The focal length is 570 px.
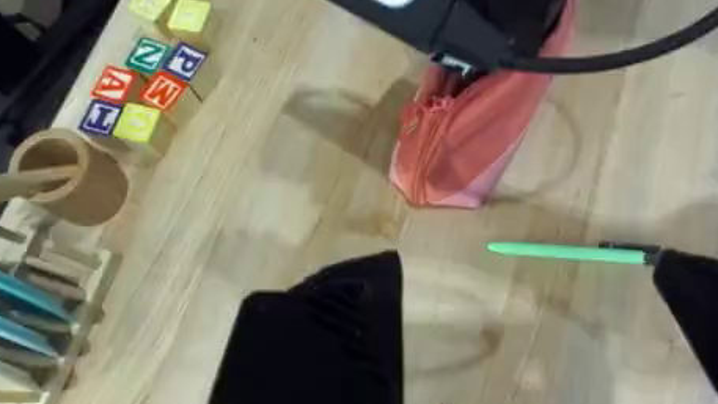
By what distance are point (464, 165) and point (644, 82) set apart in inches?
7.42

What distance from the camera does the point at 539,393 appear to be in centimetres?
39.0

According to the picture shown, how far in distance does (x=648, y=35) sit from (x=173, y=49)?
0.397 metres

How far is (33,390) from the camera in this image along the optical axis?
0.401 metres

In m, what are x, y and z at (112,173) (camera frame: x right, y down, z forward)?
(-0.192, -0.022, 0.463)

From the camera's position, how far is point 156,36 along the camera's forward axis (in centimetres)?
52.1

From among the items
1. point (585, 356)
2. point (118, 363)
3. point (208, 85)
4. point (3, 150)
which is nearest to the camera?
point (585, 356)

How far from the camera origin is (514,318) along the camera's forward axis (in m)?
0.409

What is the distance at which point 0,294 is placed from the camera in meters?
0.364

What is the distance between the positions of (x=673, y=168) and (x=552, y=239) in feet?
0.372

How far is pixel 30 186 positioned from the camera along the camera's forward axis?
1.386 feet

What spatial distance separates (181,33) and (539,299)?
0.363 meters

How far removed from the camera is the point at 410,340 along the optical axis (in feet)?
1.353

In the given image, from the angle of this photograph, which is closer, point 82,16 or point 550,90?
point 550,90

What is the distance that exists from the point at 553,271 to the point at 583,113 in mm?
135

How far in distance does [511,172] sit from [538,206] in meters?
0.035

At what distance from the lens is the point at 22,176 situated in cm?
41.9

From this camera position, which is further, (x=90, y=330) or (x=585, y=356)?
(x=90, y=330)

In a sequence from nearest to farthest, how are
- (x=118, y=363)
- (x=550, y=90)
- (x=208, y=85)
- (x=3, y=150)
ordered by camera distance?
(x=118, y=363) → (x=550, y=90) → (x=208, y=85) → (x=3, y=150)

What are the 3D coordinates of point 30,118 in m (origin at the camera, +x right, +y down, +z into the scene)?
(-0.837, -0.211, 1.540)

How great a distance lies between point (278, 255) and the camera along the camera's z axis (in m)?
0.448

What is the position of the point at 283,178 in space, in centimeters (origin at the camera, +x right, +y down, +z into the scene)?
(-6.0, -1.9, 47.0)

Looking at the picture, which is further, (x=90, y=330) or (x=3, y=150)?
(x=3, y=150)
